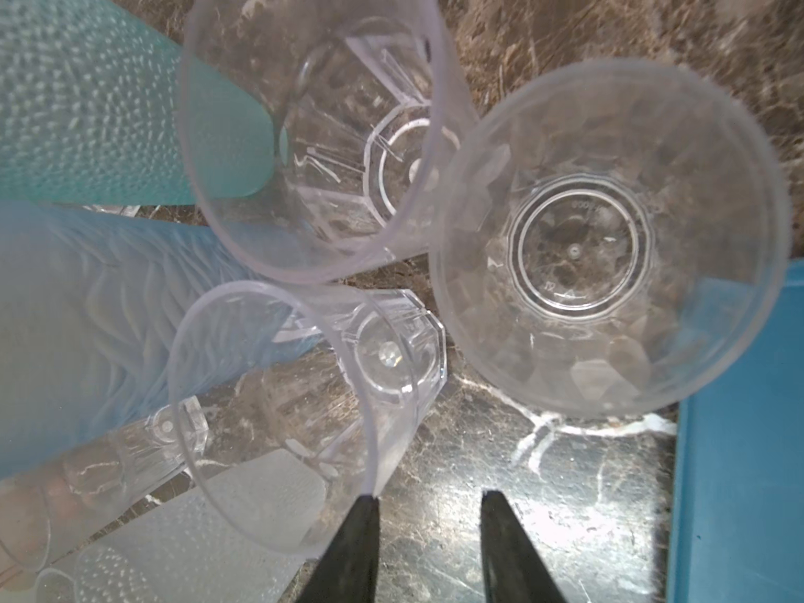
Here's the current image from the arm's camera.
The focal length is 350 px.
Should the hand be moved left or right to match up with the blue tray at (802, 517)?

right

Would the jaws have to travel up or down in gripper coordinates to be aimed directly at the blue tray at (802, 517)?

down

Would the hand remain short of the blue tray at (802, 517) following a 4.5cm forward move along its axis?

no

